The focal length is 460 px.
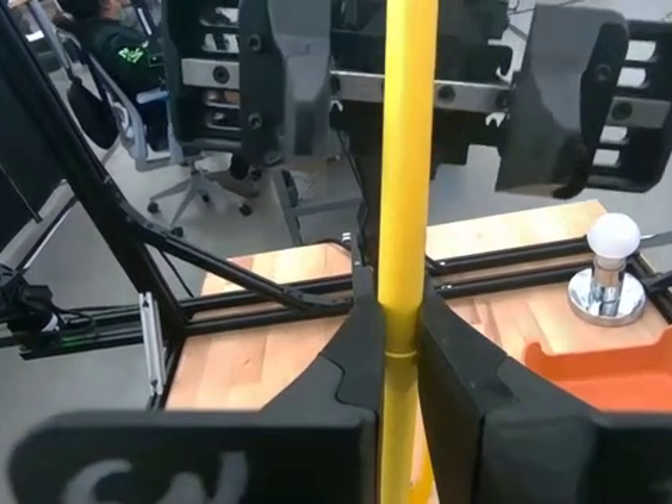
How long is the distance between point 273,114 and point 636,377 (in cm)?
57.5

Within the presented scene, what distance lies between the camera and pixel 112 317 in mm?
791

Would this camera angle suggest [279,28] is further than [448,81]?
No

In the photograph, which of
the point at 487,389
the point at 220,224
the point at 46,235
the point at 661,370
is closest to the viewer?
the point at 487,389

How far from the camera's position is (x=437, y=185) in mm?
2383

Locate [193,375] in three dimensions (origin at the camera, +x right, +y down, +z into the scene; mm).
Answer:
(-214, 187, 685)

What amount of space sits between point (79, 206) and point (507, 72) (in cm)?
324.7

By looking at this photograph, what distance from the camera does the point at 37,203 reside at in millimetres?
2874

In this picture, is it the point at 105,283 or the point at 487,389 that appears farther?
the point at 105,283

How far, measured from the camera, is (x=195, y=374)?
68.6 centimetres

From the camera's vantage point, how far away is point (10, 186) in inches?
106.50

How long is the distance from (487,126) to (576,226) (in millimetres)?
692

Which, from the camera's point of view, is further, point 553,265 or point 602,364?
point 553,265

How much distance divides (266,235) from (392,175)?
87.50 inches

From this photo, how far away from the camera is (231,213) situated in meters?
2.52

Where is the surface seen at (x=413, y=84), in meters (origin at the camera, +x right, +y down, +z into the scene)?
(0.015, -0.031, 0.084)

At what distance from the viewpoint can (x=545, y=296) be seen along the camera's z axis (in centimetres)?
67.3

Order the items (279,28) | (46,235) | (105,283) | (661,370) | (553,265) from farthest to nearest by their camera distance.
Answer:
(46,235)
(105,283)
(553,265)
(661,370)
(279,28)

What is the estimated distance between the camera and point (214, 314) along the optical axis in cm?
76.2

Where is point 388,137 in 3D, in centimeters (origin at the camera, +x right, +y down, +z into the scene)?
(1.0, -2.3, 8.8)

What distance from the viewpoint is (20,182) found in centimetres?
277.4

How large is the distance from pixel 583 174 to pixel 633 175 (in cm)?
2.9

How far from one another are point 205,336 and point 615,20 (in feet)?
2.33
